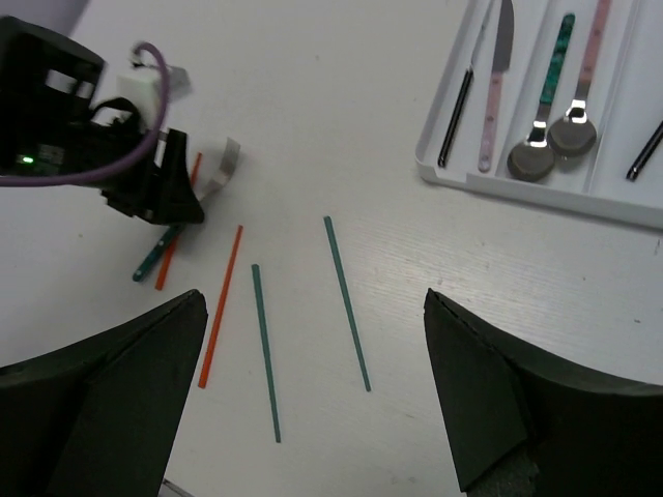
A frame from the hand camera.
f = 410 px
Is the red chopstick located at (160, 284) sitting left or right of the fingertips? -> left
How should I move, left or right, to get my gripper in line with the white tray located at (625, 104)? -> right
Give the along-axis distance from the fingertip plane to the teal chopstick located at (327, 220). (Unit: m) Number only. -> 0.233
Tell me the distance from the viewpoint to the red chopstick located at (160, 284). (Unit: m) Number only. -> 0.495
How far forward of the tool tip is the white tray located at (625, 104), along the tool axis? (Unit: m) Number only. -> 0.278
